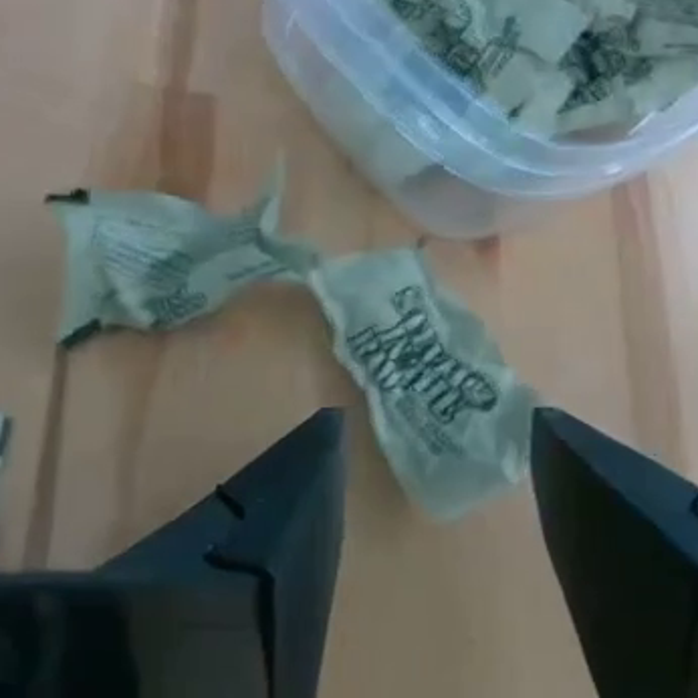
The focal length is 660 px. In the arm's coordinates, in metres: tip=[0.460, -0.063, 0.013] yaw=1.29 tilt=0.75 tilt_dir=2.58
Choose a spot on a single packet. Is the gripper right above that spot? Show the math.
Single packet: at (428, 384)
Spot straight below the gripper: (428, 458)
Error right in the image ≈ 0.000 m
Error up in the image ≈ 0.015 m
Image right, in the arm's axes = (cos(yaw), sin(yaw)) = (cos(1.29), sin(1.29)) = (0.277, 0.961)
Image up, in the arm's axes = (-sin(yaw), cos(yaw)) = (-0.961, 0.277)
Move = error right × image right + error up × image up = 0.000 × (0.277, 0.961) + 0.015 × (-0.961, 0.277) = (-0.014, 0.004) m
Target = tip + move = (0.460, -0.063) + (-0.014, 0.004) = (0.446, -0.059) m
Length of the move = √((-0.014)² + 0.004²) = 0.015 m
Lined up (within 0.02 m)? 0.015 < 0.02, so yes
